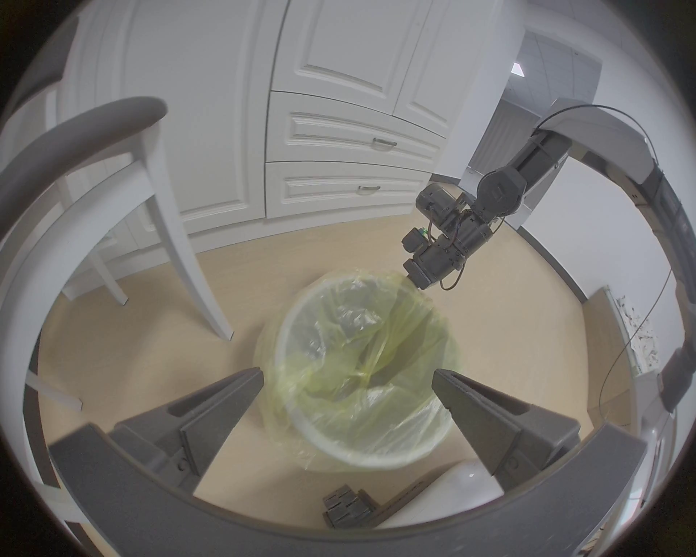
In this image, the depth of point <483, 192> is roughly 216 mm.
Point <263, 135> is at a depth of 371 mm.
The distance from point <204, 362> to point <272, 247> is 401 mm.
